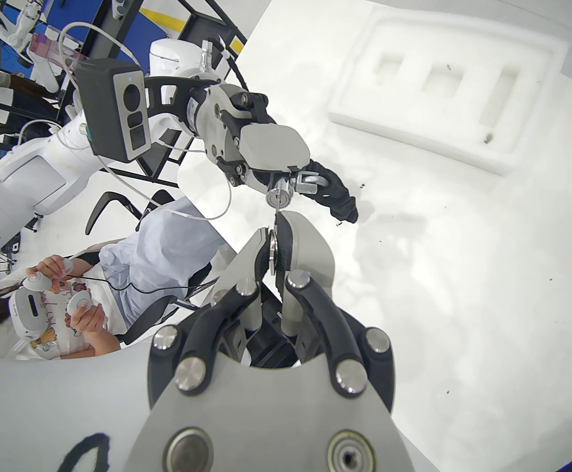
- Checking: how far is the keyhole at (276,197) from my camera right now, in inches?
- The camera is 6.1 inches from the keyhole at (276,197).
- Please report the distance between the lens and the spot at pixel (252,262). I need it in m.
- The spot at pixel (252,262) sits about 0.102 metres away.
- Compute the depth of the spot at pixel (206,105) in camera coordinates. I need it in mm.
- Around 206 millimetres.
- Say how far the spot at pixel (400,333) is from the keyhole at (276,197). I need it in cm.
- About 35.6 centimetres apart.
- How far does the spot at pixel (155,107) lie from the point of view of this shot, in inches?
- I'd estimate 8.0 inches.
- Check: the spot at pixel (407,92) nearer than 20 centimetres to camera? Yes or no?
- No
